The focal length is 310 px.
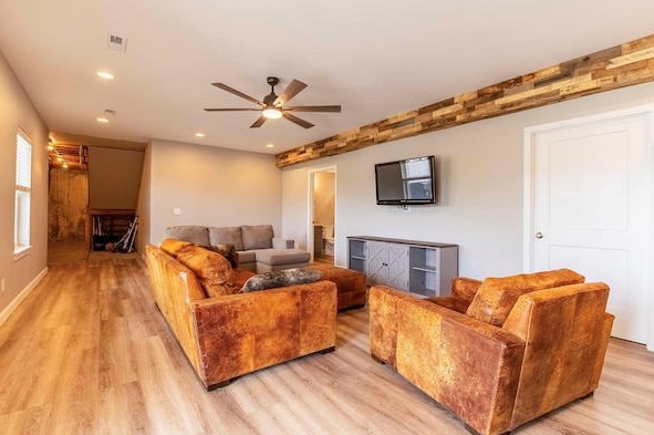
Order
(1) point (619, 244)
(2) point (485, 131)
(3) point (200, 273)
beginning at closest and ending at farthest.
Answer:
1. (3) point (200, 273)
2. (1) point (619, 244)
3. (2) point (485, 131)

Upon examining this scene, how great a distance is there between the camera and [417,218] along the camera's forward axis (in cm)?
466

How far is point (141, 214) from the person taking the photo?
25.2 feet

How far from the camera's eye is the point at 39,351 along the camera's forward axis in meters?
2.53

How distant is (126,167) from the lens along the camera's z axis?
7967 mm

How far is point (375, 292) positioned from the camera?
2359 mm

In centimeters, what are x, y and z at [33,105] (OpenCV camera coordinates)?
(-406, -155, 425)

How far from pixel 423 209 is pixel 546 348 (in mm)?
3047

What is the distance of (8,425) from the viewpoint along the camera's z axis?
1.67 metres

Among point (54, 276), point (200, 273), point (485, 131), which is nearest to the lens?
point (200, 273)

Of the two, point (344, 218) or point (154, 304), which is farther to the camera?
point (344, 218)

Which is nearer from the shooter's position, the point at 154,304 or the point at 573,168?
the point at 573,168

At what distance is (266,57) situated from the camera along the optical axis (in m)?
2.85

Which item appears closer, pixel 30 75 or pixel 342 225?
pixel 30 75

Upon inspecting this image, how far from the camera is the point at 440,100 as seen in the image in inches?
157

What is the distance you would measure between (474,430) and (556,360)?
58 centimetres

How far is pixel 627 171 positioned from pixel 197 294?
378 centimetres

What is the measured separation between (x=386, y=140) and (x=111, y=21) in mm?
3660

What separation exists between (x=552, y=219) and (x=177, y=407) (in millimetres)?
3749

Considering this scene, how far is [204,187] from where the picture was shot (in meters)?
6.74

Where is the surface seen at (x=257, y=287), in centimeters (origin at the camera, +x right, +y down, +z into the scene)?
(-51, 51, 230)

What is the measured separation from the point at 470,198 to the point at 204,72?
342cm

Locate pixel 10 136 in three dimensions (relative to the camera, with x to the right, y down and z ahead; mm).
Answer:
(-3279, -838, 3183)
